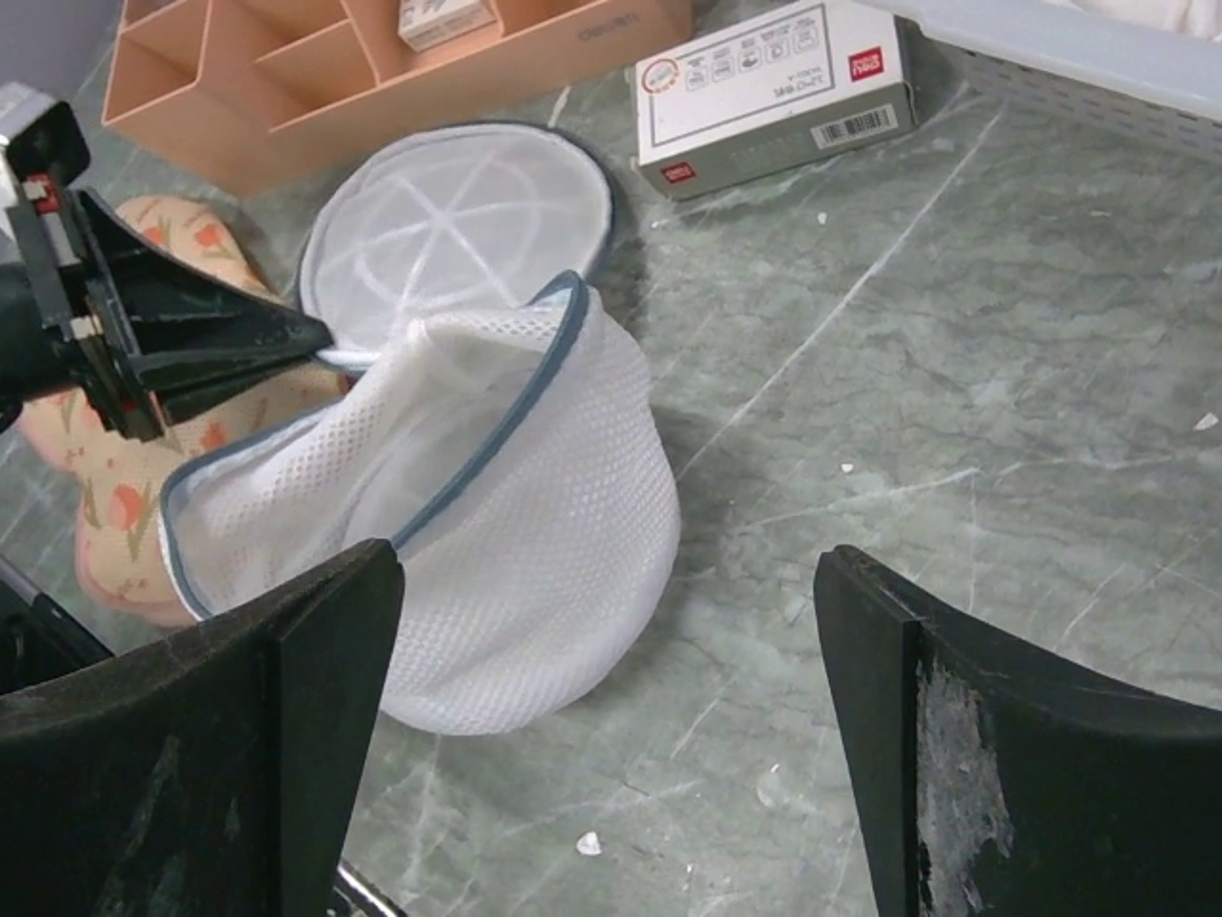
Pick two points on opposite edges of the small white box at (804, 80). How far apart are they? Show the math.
Actual size ≈ 11.0 cm
Opposite edges: (638, 132), (902, 51)
Size in pixels = sqrt((902 - 638)^2 + (132 - 51)^2) = 276 px
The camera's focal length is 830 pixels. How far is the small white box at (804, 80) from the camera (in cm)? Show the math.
Distance from the camera = focal length * actual size / size in pixels = 830 * 11.0 / 276 = 33.1 cm
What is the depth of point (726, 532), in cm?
33.5
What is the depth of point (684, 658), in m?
0.331
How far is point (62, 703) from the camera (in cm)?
7.5
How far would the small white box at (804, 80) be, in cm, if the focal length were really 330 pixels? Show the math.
Distance from the camera = focal length * actual size / size in pixels = 330 * 11.0 / 276 = 13.2 cm
